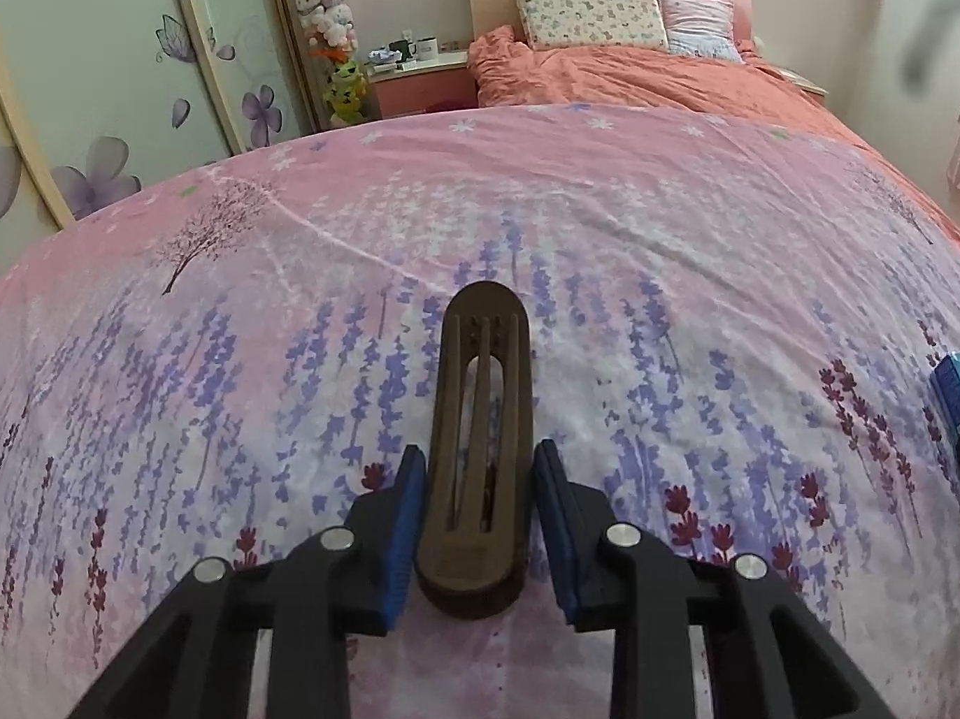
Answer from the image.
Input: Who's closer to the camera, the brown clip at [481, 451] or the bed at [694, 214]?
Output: brown clip
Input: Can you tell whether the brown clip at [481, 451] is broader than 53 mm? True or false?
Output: false
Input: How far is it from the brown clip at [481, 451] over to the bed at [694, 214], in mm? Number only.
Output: 182
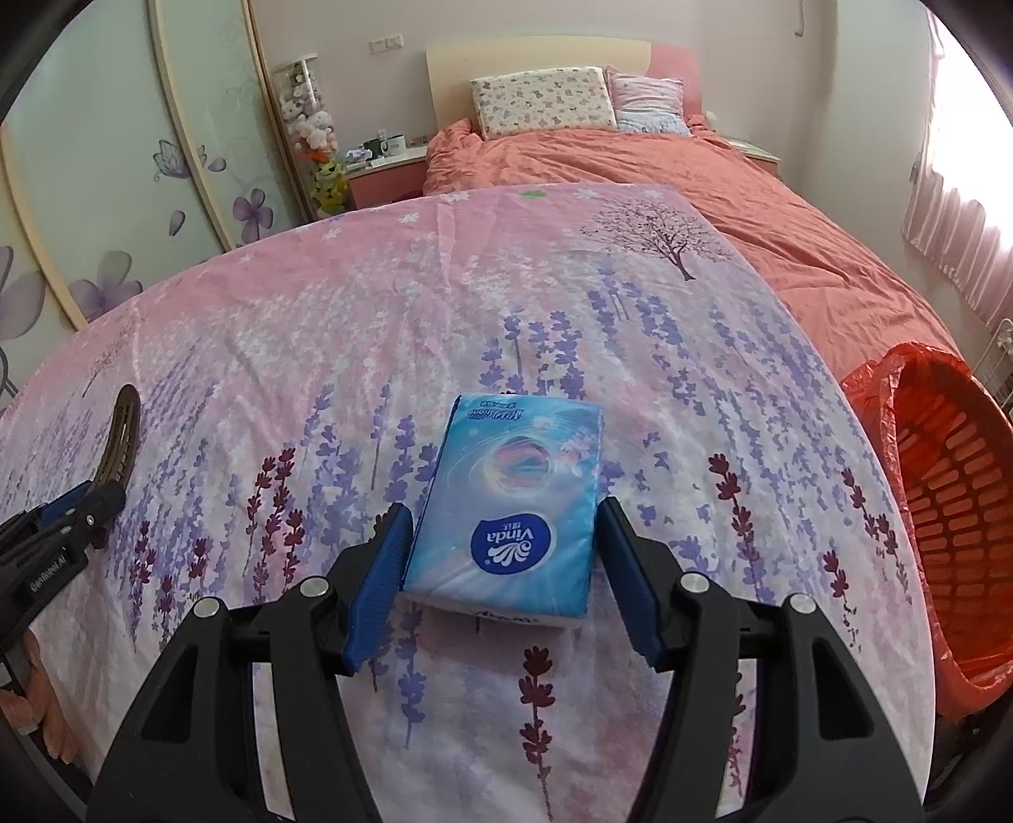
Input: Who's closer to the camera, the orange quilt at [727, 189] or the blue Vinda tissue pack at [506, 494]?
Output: blue Vinda tissue pack
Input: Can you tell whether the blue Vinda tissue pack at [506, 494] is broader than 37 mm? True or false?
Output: true
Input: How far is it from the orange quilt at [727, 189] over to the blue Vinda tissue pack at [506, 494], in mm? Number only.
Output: 1390
